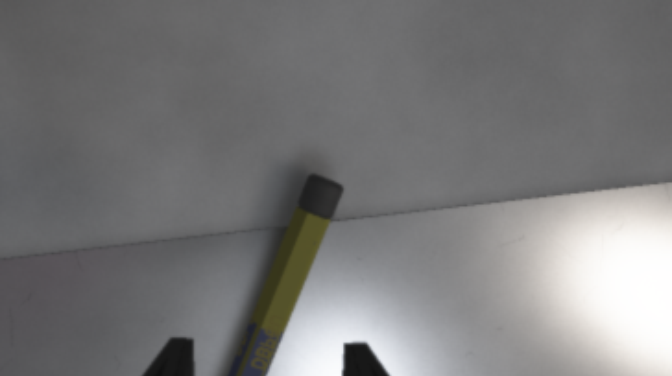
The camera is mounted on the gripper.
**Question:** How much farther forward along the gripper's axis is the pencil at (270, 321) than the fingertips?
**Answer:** The pencil at (270, 321): 4.4 centimetres.

